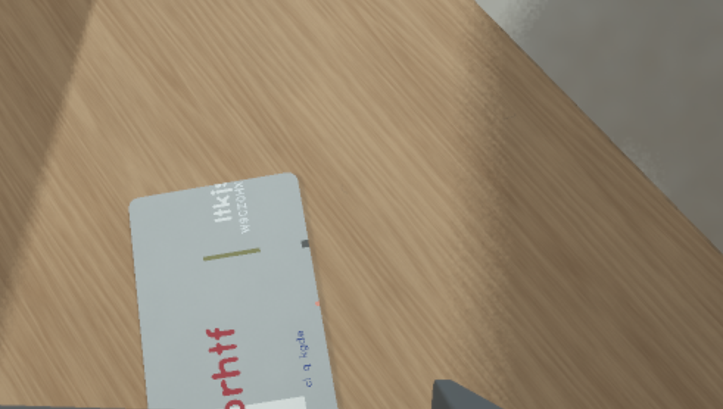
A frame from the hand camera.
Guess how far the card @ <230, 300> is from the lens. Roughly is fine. 20 cm
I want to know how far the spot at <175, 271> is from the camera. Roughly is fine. 21 cm
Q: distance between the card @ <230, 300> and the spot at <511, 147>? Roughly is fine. 10 cm
